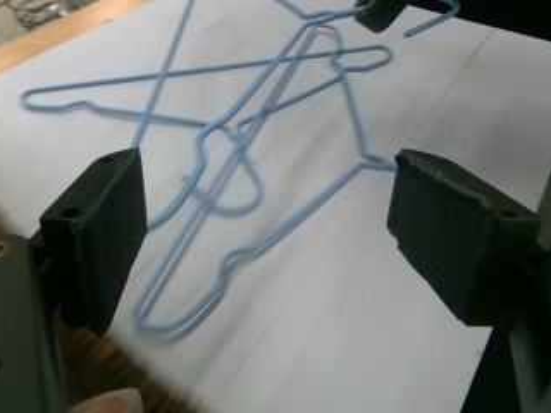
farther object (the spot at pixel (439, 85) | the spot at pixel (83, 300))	the spot at pixel (439, 85)
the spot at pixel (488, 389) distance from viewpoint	21.9 cm
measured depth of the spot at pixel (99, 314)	7.9 cm
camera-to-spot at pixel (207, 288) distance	24.2 cm
